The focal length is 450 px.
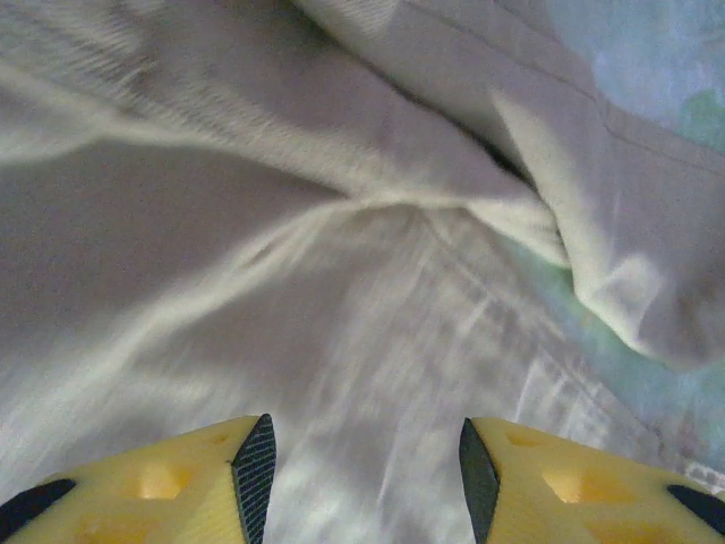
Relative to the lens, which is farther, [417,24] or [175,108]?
[417,24]

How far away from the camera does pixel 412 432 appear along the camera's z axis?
0.214 metres

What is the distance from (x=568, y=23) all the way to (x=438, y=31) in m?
0.091

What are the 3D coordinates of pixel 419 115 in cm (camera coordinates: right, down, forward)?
(2.3, -6.4, 18.1)

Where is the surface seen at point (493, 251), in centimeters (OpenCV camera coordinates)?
(6.6, -1.0, 22.4)

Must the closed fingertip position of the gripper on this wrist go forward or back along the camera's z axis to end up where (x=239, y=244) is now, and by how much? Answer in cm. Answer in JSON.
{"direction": "forward", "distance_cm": 5.5}

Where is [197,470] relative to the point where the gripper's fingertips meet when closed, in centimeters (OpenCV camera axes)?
(-2.6, 0.1, -2.7)

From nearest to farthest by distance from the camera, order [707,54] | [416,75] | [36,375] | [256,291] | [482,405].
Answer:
[36,375]
[256,291]
[416,75]
[482,405]
[707,54]

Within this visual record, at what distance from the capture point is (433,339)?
0.211 metres

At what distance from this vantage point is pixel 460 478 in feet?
0.790

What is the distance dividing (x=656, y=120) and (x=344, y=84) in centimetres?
24.1

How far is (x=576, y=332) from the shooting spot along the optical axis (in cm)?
28.1

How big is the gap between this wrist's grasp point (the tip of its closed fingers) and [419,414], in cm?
12.8

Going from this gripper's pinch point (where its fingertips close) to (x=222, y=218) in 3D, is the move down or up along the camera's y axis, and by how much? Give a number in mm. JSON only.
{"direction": "up", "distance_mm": 47}

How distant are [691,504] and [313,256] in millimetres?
130

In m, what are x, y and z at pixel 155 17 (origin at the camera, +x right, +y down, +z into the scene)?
(-0.059, -0.073, 0.126)

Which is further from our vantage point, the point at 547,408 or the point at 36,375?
the point at 547,408

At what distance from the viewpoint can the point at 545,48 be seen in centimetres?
21.9

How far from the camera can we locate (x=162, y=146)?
5.23 inches

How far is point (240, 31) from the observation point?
0.139 metres

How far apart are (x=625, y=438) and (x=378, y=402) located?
0.264 m

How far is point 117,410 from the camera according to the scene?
0.454 feet

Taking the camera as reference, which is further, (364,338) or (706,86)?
(706,86)

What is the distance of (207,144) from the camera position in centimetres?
14.0

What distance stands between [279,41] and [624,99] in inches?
8.76

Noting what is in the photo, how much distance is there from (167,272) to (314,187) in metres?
0.058

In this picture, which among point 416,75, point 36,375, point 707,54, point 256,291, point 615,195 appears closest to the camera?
point 36,375
